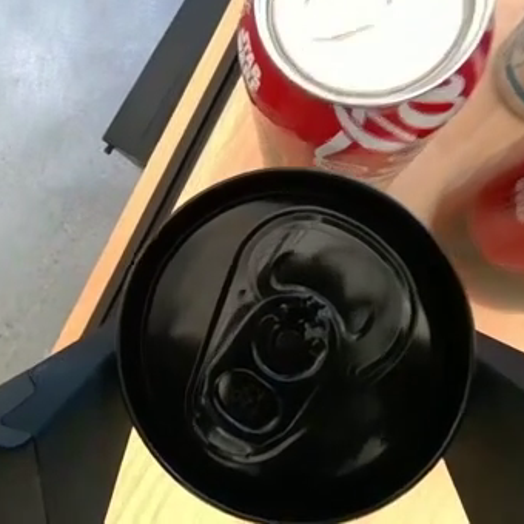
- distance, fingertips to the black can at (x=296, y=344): 3 cm
